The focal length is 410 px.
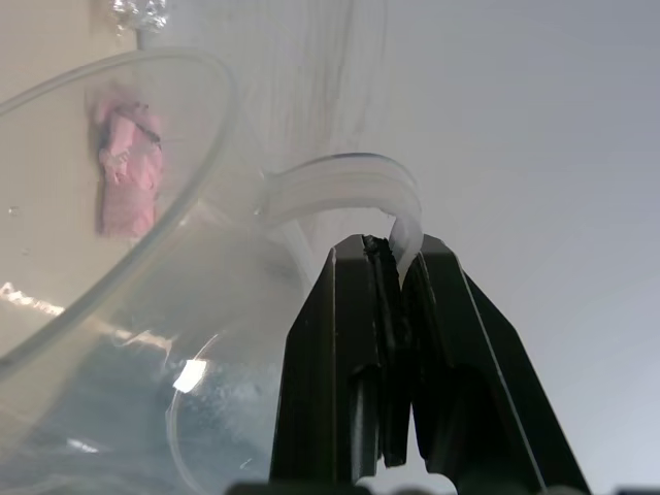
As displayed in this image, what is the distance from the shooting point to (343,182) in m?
0.078

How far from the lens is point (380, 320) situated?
0.215ft

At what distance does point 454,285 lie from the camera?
65 mm

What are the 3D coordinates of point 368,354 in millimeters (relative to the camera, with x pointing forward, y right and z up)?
(57, 5, -16)

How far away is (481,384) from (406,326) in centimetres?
1.5

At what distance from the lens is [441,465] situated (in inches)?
2.47

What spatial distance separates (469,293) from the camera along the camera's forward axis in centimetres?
6.4

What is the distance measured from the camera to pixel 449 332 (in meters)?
0.059

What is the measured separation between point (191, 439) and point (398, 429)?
0.065 meters

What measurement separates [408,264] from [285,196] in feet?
0.087

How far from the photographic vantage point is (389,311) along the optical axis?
68mm

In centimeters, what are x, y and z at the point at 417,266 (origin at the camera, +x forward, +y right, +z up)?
(7.0, 1.5, -0.4)

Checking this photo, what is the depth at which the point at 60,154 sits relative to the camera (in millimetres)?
134

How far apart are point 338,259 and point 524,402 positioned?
35mm

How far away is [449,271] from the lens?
6.7 cm

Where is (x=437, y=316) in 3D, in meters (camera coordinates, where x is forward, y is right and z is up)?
(0.061, 0.016, -0.011)

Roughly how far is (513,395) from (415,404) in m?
0.016

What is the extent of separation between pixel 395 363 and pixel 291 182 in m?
0.039
